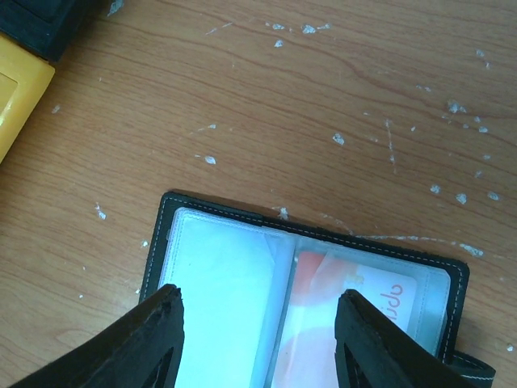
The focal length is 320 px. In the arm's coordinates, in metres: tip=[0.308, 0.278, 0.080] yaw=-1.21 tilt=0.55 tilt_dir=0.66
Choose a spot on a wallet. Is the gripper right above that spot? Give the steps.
Wallet: at (262, 280)
Where the gripper would land: (285, 264)
Offset right in the picture ≈ -0.011 m
Offset up in the picture ≈ -0.007 m
Picture right, in the arm's axes = (cos(yaw), sin(yaw)) = (cos(-1.21), sin(-1.21)) = (0.353, -0.936)
Picture up, in the arm's axes = (-sin(yaw), cos(yaw)) = (0.936, 0.353)
Move = offset right × picture right + offset up × picture up = -0.011 × (0.353, -0.936) + (-0.007) × (0.936, 0.353) = (-0.010, 0.008) m
Target = tip + move = (0.308, 0.278) + (-0.010, 0.008) = (0.298, 0.286) m
Distance to move = √((-0.010)² + 0.008²) = 0.013 m
Lined up (within 0.02 m)? 0.013 < 0.02, so yes
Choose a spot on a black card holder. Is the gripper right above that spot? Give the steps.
Black card holder: at (472, 369)
Where the gripper would land: (285, 264)
Offset right in the picture ≈ 0.077 m
Offset up in the picture ≈ -0.039 m
Picture right, in the arm's axes = (cos(yaw), sin(yaw)) = (cos(-1.21), sin(-1.21)) = (0.353, -0.936)
Picture up, in the arm's axes = (-sin(yaw), cos(yaw)) = (0.936, 0.353)
Move = offset right × picture right + offset up × picture up = 0.077 × (0.353, -0.936) + (-0.039) × (0.936, 0.353) = (-0.009, -0.086) m
Target = tip + move = (0.308, 0.278) + (-0.009, -0.086) = (0.299, 0.192) m
Distance to move = √((-0.009)² + (-0.086)²) = 0.086 m
Lined up (within 0.02 m)? 0.086 ≥ 0.02, so no
